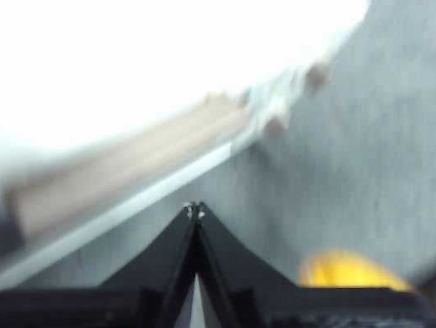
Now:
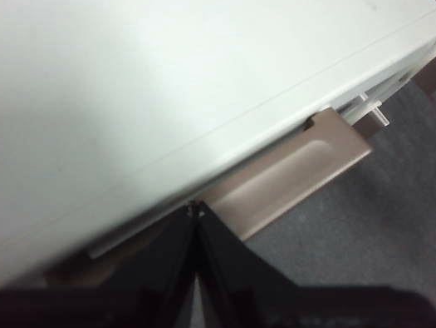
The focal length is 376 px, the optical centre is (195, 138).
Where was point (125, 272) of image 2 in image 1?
on the gripper
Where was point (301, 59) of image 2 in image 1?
[201, 52]
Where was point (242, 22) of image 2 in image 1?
[159, 24]
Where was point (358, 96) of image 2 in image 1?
[247, 86]
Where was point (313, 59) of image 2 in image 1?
[210, 53]
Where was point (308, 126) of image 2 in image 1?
[207, 101]
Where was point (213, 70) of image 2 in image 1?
[135, 55]
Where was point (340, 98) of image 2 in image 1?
[230, 82]
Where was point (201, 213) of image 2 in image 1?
on the gripper
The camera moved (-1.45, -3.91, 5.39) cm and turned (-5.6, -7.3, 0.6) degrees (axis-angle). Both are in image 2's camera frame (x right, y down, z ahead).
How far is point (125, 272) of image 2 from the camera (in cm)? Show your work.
Match in image 1: it moves with the camera, so can't triangulate
Depth by eye ≈ 8.6 cm
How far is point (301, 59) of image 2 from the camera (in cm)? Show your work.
Match in image 1: (201, 52)
Lens distortion: small
Corrected for the turn = (201, 52) rotated by (5.6, 7.3, -0.6) degrees = (249, 11)
Parallax in x = 249 − 301 = -52 px
Pixels from centre = 249 − 195 = 54 px
Depth = (focal length × move right − pixels from centre × move ahead) ÷ parallax = (376 × (-1.45) − 54 × 5.39) ÷ (-52) = (-545.2 − 291.06) ÷ (-52) = -836.26 ÷ (-52) = 16.1 cm
